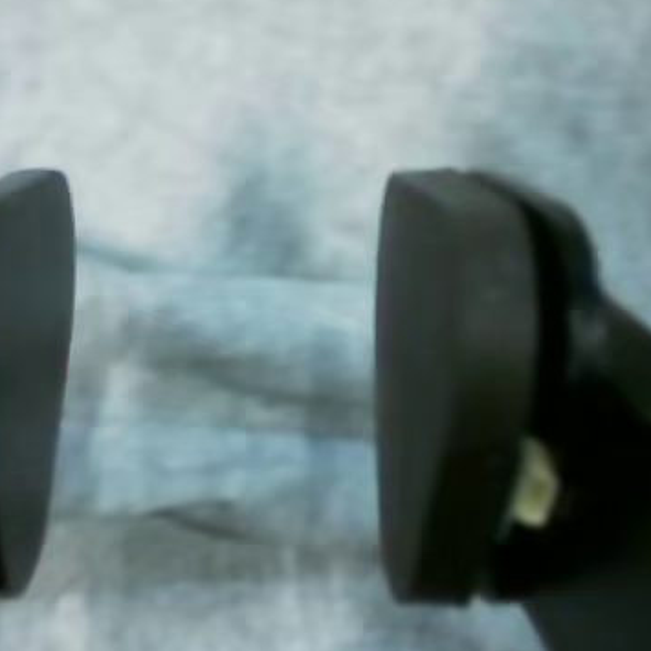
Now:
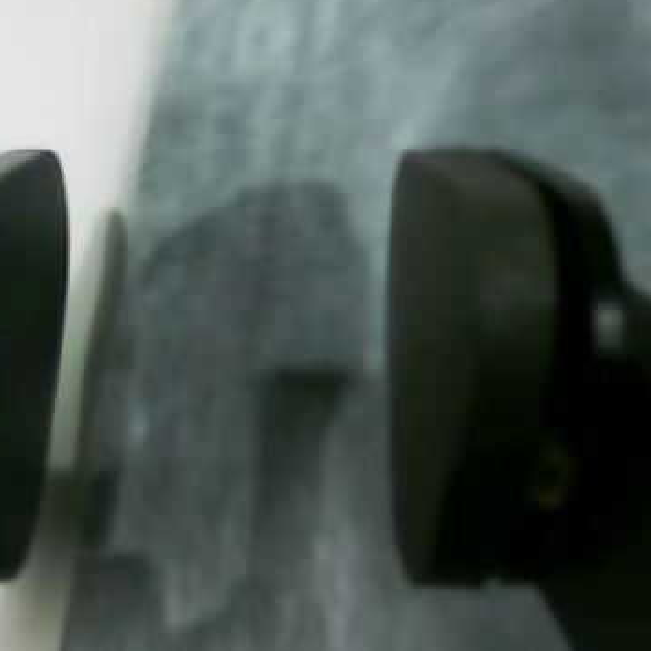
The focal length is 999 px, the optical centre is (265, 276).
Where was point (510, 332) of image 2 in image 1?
on the gripper
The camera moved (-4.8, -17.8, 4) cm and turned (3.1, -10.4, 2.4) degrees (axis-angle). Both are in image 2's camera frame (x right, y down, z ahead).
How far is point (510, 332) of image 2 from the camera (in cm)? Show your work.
In image 1: it moves with the camera, so can't triangulate
Depth by eye ≈ 8.4 cm
